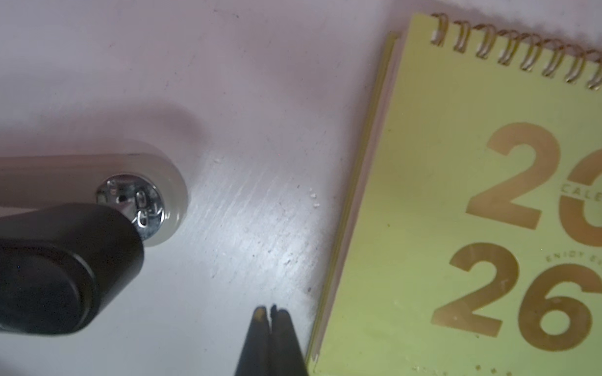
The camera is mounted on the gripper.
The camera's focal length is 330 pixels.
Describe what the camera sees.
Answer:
A yellow-green spiral-bound calendar with gold lettering lies on a pale, shiny surface at the right. At the left is part of a pale, round-ended object with a shiny metallic disc, partly covered by a dark, rounded piece. The dark tips of a gripper show at the bottom edge.
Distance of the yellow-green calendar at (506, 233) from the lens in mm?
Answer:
Approx. 135 millimetres
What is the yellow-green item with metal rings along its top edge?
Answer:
A spiral-bound calendar
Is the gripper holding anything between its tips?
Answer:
No
